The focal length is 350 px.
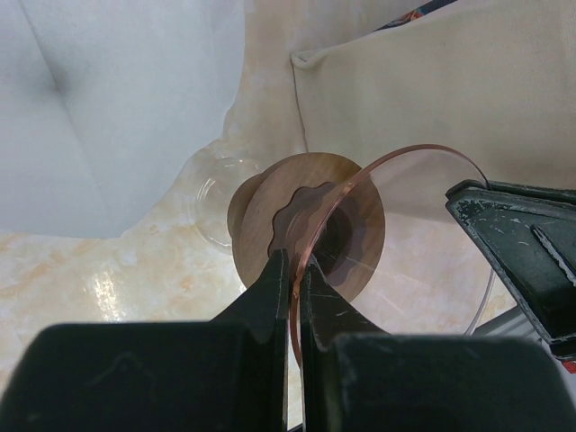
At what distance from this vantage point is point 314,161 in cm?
18.4

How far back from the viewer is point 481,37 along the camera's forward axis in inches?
7.74

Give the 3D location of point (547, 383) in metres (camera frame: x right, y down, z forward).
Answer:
(0.022, 0.015, 0.031)

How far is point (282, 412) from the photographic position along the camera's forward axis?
0.070 metres

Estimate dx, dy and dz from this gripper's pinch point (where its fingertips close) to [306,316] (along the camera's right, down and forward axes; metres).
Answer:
(0.002, 0.004, -0.067)

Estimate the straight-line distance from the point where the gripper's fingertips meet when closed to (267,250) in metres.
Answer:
0.034

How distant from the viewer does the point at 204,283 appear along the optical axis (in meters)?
0.319

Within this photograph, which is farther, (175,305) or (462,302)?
(175,305)

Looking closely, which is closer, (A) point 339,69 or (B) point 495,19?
(B) point 495,19

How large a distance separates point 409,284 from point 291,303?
0.374ft

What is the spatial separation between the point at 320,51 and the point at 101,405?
12.52 inches

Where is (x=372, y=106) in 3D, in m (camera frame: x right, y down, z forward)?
(0.063, -0.087, 0.278)

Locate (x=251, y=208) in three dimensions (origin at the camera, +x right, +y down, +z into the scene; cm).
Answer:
(-2.1, -0.4, 17.7)

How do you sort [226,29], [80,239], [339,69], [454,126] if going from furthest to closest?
[339,69], [80,239], [454,126], [226,29]

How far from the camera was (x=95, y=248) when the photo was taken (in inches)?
10.71

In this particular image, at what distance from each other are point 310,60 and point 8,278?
0.294 m

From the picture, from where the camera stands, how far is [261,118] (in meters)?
0.317

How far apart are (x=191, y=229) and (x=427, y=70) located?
0.724 feet

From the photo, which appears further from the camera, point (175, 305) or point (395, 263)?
point (175, 305)

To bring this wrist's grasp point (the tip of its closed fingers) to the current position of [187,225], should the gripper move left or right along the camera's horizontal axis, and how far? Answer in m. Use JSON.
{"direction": "left", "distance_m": 0.091}

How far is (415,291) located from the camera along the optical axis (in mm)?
198

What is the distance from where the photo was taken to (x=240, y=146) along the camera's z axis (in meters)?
0.312

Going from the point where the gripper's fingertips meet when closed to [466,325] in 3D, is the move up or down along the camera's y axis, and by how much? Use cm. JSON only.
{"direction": "down", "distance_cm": 4.1}

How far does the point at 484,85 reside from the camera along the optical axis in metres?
0.207

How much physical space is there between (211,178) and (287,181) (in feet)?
0.473

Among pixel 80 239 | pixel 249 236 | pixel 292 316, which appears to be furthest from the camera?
pixel 80 239

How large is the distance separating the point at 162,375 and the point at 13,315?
11.88 inches
